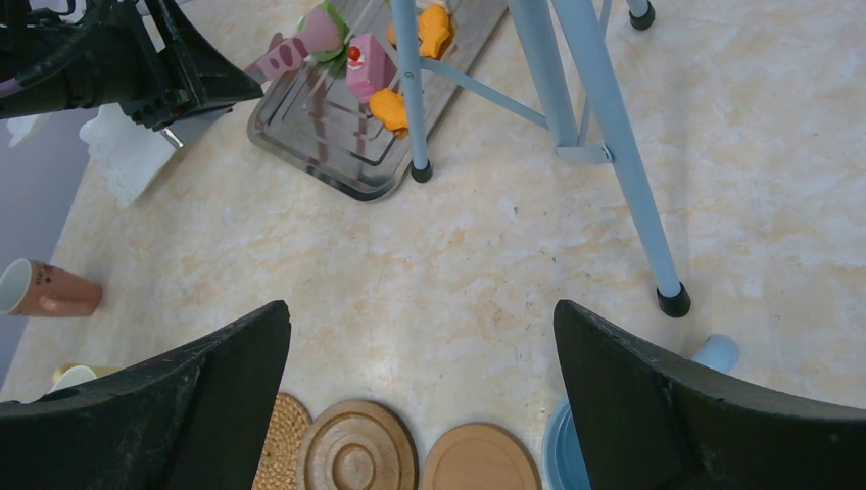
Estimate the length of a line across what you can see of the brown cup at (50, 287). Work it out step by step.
Physical size ≈ 6.2 cm
Edges: (49, 316), (52, 266)
Size in the image = √((52 − 49)² + (316 − 266)²) = 50 px
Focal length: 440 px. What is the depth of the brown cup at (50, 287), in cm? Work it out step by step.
Depth = focal length × physical size ÷ size in the image = 440 × 6.2 ÷ 50 = 54.6 cm
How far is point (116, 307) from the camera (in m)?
0.574
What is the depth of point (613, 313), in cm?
32.6
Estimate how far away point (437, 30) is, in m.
0.463
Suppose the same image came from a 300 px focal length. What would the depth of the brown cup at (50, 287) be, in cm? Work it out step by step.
Depth = focal length × physical size ÷ size in the image = 300 × 6.2 ÷ 50 = 37.2 cm
